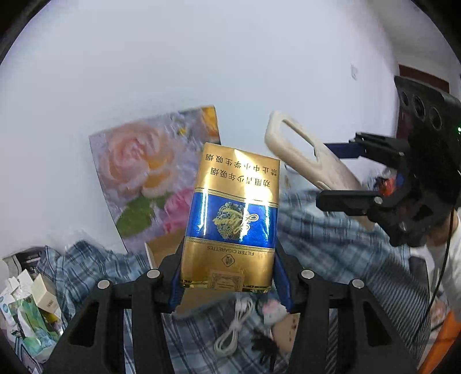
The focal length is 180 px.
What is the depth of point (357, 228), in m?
0.375
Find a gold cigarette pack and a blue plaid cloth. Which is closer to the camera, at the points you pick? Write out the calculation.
Gold cigarette pack: pixel (229, 242), depth ≈ 9.3 cm
Blue plaid cloth: pixel (330, 244), depth ≈ 37.3 cm
Comparison: 9.3 < 37.3
Answer: gold cigarette pack
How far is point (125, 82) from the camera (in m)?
0.266
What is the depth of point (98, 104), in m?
0.253
